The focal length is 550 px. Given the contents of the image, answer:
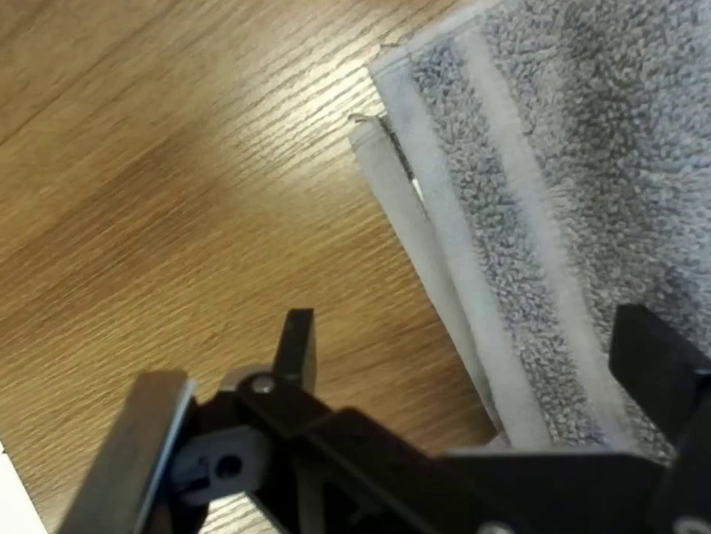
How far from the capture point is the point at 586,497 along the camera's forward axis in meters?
0.084

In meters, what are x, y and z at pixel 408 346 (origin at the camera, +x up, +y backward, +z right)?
(-0.032, -0.223, 0.022)

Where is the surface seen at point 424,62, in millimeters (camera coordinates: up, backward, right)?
(73, -197, 25)

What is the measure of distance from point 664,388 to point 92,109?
251mm

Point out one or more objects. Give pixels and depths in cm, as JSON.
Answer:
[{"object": "towel", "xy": [702, 161], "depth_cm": 17.1}]

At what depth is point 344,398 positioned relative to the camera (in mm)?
235

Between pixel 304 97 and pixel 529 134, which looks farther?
pixel 304 97

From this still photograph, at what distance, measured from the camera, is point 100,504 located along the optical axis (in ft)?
0.272

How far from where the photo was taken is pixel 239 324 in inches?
9.66

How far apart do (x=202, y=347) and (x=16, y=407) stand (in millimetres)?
117

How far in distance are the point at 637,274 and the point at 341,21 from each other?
142mm

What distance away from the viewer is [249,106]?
0.230 meters

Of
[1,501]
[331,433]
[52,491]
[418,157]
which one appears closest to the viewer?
[331,433]

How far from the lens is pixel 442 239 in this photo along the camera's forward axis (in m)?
0.201

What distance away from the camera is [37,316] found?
277 millimetres

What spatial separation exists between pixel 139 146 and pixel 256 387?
0.175 m

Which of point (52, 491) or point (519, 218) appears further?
point (52, 491)

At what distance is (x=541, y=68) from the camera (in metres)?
0.185
